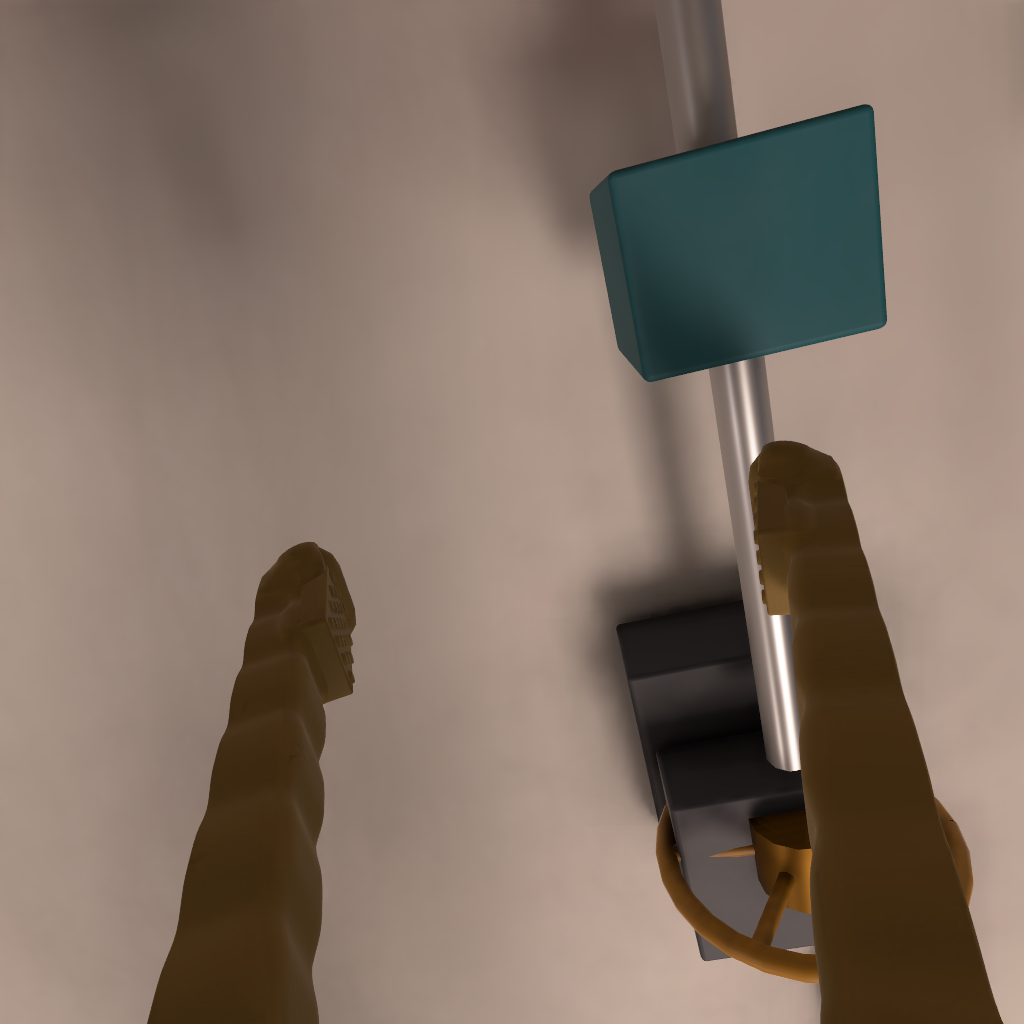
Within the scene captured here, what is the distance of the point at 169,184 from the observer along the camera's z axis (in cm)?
26.9

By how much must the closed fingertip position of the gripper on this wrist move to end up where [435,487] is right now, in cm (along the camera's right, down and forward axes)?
(-4.0, -1.7, 13.4)

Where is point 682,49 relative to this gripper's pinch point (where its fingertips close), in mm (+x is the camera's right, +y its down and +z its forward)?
(34, -120, 2)

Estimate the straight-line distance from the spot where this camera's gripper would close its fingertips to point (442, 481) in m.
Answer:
0.140

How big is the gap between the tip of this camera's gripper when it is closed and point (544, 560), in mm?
146

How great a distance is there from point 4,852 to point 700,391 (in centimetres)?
42.8

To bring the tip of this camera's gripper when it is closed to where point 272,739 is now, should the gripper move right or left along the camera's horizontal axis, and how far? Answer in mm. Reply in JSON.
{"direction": "left", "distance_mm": 43}

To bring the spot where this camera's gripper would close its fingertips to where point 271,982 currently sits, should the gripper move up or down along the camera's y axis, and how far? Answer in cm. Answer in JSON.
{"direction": "down", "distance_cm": 3.9}

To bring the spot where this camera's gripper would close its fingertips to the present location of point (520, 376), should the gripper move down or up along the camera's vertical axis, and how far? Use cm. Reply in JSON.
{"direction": "up", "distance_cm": 6.1}

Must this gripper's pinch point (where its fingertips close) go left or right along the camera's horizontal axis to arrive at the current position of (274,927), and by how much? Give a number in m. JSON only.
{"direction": "left", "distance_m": 0.032}

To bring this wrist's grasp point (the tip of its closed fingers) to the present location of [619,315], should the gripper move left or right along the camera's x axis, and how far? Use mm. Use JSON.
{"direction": "right", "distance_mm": 23}

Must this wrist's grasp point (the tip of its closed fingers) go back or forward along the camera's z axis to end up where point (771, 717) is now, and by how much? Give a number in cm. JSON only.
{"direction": "forward", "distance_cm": 6.9}

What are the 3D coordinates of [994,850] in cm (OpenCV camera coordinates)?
(24.6, 17.3, 36.7)

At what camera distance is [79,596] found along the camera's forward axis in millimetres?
330

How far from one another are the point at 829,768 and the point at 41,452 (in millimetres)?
333

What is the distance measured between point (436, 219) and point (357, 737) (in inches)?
9.47

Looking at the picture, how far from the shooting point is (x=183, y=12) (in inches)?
9.83

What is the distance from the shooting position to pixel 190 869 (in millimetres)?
84

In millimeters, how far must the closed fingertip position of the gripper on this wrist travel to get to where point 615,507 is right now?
140

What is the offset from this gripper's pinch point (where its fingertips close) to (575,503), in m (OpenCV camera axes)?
(0.020, -0.010, 0.135)
